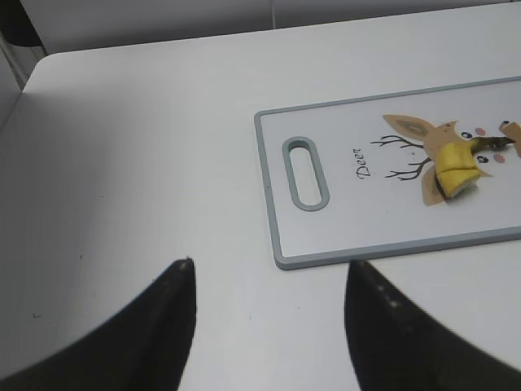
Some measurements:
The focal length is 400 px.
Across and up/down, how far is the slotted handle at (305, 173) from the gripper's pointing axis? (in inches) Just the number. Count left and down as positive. -1.7, 3.0
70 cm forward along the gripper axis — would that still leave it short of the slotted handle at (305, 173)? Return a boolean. false
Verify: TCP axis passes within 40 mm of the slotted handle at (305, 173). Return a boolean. false
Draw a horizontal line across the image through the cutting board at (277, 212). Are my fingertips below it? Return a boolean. true
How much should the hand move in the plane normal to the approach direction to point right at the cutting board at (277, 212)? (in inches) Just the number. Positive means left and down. -0.4, 4.0
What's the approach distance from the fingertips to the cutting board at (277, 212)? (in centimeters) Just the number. 27.9
